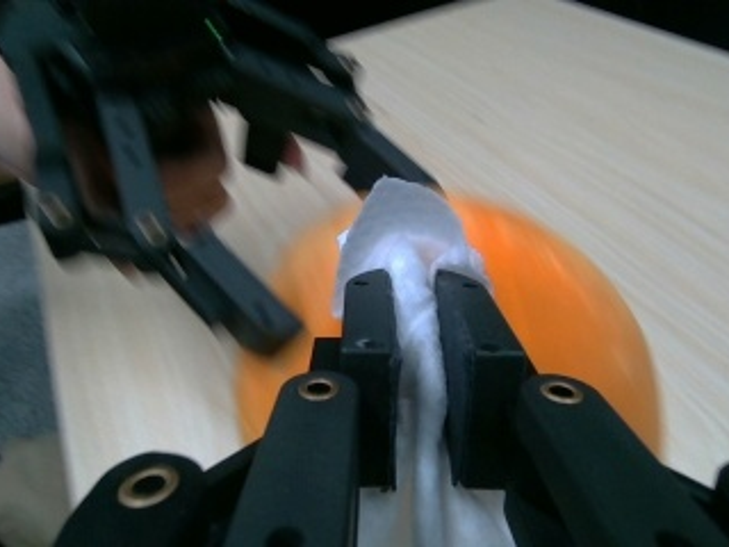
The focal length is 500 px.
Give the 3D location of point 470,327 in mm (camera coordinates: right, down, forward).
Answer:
(17, 8, 78)

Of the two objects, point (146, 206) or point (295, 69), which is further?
point (295, 69)

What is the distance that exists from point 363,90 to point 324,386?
432mm

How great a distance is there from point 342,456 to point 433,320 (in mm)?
42

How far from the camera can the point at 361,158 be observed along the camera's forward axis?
0.562 feet

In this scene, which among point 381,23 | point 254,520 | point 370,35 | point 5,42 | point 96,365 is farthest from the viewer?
point 381,23

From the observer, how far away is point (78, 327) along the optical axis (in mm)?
280

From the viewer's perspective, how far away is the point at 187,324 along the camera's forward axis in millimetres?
277

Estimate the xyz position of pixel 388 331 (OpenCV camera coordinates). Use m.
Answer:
(0.004, 0.009, 0.076)

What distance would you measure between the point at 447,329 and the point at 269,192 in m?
0.294

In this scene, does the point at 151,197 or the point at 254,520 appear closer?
the point at 254,520

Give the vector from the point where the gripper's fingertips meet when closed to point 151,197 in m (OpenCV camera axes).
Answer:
(-0.065, -0.027, 0.019)

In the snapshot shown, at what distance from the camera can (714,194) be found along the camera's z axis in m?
0.322

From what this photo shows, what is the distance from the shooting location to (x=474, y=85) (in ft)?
1.476

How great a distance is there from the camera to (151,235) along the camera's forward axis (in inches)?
4.97

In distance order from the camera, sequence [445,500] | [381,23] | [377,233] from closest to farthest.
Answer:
[445,500]
[377,233]
[381,23]

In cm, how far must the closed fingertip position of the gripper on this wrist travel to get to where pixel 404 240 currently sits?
1.5

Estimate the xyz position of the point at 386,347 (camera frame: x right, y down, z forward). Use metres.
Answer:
(0.003, 0.011, 0.072)

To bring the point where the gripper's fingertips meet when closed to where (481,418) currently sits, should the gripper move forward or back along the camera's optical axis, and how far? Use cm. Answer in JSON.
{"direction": "back", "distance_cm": 4.0}

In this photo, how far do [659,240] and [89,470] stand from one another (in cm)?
32.9

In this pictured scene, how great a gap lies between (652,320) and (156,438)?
254mm

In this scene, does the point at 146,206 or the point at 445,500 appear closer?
the point at 445,500

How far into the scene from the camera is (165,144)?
0.187 meters

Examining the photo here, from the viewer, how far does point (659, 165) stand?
1.143 ft

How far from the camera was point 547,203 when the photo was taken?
328 millimetres

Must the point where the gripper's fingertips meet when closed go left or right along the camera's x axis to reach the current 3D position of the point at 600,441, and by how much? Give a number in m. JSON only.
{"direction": "right", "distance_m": 0.019}

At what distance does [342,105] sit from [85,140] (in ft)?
0.271
